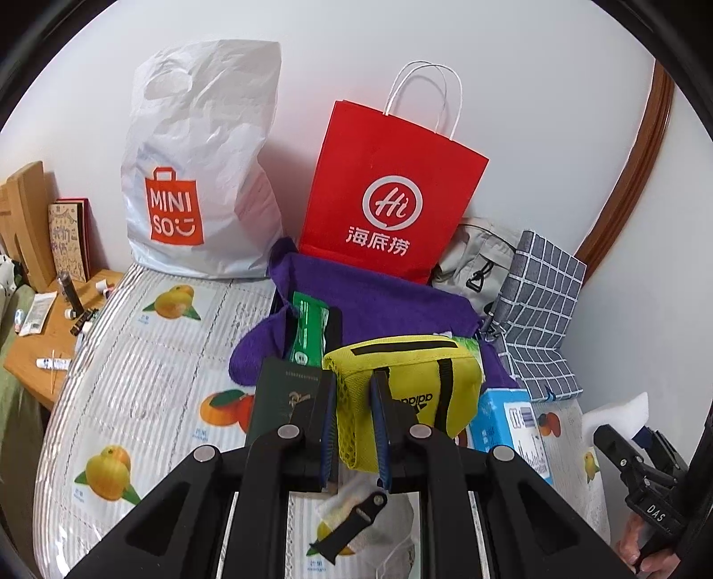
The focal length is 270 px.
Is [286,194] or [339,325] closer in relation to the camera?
[339,325]

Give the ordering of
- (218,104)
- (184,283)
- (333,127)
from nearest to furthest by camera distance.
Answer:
(218,104) < (333,127) < (184,283)

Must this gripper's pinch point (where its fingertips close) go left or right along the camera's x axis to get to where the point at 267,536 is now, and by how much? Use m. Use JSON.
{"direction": "left", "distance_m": 0.017}

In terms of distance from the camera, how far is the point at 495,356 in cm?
38.9

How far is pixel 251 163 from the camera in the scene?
0.251 metres

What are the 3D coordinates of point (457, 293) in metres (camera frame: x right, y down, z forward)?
(0.195, -0.030, 0.481)

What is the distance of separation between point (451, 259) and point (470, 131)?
0.248 m

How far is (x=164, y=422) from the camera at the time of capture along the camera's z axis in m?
0.218

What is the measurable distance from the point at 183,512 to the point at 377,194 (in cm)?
38.0

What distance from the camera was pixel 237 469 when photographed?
6.4 cm

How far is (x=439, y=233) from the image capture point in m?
0.398

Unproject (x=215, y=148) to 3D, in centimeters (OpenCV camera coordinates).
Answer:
(-14.1, -16.5, 22.1)

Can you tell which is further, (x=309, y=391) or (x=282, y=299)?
(x=282, y=299)

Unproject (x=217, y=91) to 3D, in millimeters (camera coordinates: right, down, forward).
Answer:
(-129, -208, 176)

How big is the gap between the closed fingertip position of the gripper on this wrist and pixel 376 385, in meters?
0.028

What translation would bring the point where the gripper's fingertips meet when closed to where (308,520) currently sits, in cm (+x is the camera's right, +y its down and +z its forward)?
(-4.2, 16.7, 7.3)

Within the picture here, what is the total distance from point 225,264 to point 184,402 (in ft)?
0.627

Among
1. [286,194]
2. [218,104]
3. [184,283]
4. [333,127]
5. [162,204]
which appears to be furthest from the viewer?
[286,194]

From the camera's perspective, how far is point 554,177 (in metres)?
0.431

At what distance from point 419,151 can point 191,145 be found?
274 millimetres

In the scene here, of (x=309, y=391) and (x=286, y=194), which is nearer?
(x=309, y=391)

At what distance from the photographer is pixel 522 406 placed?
303 mm

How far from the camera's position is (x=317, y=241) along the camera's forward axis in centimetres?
40.9

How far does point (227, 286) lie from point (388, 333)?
9.81 inches

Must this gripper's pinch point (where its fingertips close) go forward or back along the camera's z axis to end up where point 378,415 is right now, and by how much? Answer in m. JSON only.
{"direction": "back", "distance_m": 0.040}

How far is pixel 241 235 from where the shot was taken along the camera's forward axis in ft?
1.026

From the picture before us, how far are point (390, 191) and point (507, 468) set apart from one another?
0.357 meters
